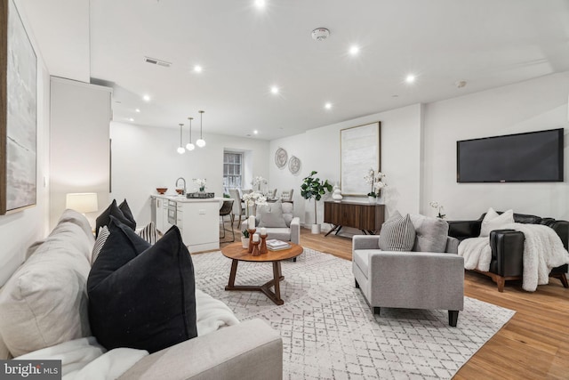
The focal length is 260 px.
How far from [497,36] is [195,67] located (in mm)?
3189

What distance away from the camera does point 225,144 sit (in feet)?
25.5

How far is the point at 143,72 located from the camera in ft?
11.1

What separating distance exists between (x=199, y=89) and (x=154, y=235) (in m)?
2.47

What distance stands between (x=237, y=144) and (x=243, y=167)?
2.78ft

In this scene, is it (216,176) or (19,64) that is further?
(216,176)

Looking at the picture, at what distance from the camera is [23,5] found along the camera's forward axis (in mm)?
1884

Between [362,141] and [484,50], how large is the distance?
285 centimetres

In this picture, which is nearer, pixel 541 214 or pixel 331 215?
pixel 541 214

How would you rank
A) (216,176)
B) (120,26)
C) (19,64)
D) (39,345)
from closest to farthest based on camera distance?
(39,345) < (19,64) < (120,26) < (216,176)

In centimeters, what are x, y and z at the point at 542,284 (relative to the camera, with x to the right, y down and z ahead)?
(289, 105, 296)

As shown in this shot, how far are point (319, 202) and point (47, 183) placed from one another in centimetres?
513

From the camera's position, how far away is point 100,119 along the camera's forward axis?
3.58 meters

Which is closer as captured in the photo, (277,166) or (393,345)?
(393,345)

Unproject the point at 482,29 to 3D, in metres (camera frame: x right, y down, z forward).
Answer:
(1.81, -1.47, 2.43)

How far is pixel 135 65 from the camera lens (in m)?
3.16

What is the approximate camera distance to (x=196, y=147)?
7.20m

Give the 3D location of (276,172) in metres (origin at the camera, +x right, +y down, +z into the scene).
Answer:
(-0.24, -0.56, 8.32)

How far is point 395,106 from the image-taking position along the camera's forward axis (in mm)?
4820

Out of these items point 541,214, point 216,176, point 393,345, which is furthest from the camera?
point 216,176

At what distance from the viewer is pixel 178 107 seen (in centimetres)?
491

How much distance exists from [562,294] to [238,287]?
351cm

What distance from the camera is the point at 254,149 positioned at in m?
8.37
